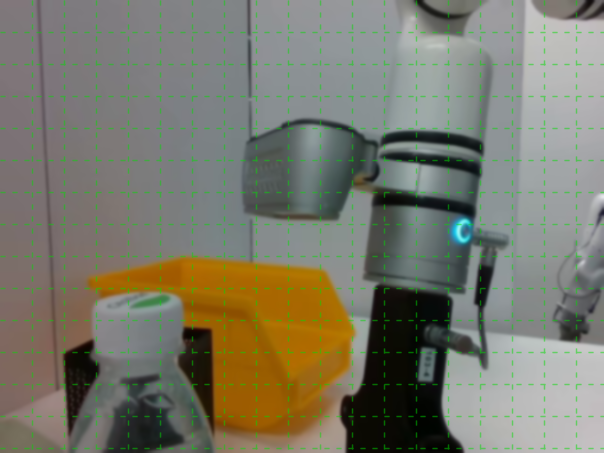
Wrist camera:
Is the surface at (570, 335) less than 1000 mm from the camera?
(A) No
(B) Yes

A

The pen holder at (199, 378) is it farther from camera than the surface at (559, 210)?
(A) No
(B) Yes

A

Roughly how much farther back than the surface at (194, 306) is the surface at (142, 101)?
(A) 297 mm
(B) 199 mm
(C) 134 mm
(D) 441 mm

B

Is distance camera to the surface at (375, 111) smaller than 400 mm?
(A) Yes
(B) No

B

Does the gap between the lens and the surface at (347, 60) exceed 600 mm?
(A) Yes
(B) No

A

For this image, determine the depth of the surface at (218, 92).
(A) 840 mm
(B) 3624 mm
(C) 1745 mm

A

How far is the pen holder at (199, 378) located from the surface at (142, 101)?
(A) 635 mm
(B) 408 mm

B

